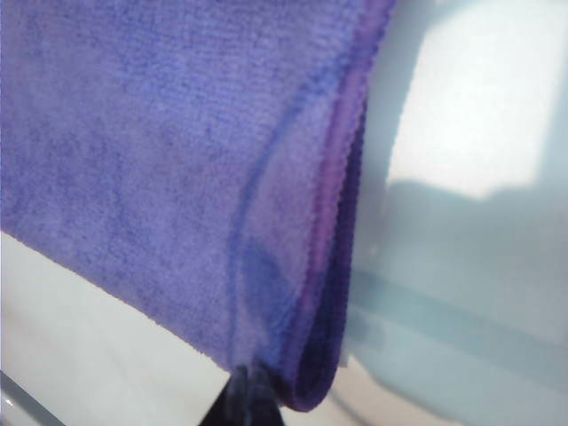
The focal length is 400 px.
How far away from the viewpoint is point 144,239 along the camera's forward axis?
0.459 ft

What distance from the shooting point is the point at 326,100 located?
0.276 ft

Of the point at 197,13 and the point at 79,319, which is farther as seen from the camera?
the point at 79,319

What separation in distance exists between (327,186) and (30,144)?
136 mm

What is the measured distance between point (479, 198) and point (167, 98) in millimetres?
85

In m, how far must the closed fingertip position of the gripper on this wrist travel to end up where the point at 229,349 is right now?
0.033

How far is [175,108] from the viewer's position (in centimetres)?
11.4

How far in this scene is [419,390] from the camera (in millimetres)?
114

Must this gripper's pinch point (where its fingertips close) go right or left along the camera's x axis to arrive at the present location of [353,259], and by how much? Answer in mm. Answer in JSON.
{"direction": "right", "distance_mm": 27}

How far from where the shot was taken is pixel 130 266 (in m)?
0.145

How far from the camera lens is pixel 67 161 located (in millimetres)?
153

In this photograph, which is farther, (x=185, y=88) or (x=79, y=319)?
(x=79, y=319)

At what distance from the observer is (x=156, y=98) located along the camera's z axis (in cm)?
11.6

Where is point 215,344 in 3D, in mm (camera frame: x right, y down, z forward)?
(-24, 43, 130)

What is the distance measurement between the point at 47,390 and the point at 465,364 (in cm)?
30.7

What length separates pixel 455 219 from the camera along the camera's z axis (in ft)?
0.301

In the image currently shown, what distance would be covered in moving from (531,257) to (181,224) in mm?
96

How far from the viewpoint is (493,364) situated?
0.324ft

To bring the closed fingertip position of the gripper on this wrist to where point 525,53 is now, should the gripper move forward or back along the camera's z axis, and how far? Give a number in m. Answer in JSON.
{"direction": "back", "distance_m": 0.022}

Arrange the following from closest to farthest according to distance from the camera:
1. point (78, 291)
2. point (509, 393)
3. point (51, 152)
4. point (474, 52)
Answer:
point (474, 52) < point (509, 393) < point (51, 152) < point (78, 291)

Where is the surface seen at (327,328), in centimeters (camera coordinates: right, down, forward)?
(1.1, 3.2, 11.1)

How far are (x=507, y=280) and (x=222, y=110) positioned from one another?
0.080 m

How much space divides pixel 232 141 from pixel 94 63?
0.184 feet

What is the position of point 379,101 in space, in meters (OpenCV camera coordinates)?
(0.020, -0.025, 0.092)

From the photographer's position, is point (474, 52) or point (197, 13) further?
point (197, 13)

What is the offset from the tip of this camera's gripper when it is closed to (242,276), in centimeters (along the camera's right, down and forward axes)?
(-0.5, -1.8, 2.2)

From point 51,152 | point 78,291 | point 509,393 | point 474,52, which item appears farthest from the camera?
point 78,291
